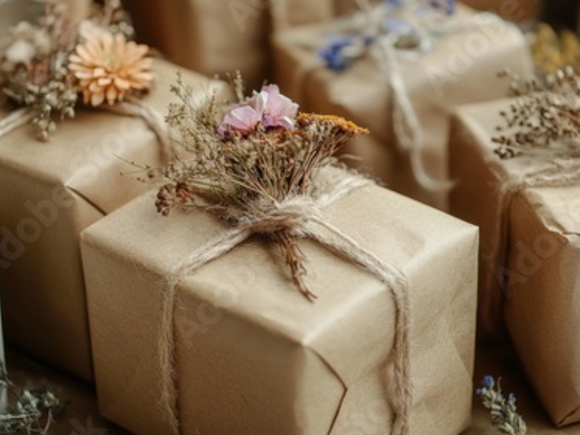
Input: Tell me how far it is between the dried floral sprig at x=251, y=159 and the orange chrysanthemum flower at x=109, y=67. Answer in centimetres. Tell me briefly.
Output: I get 13.9 centimetres.
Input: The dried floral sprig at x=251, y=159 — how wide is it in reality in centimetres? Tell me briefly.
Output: Something like 7.8 centimetres.
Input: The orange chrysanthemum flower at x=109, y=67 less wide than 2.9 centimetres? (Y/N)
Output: N.
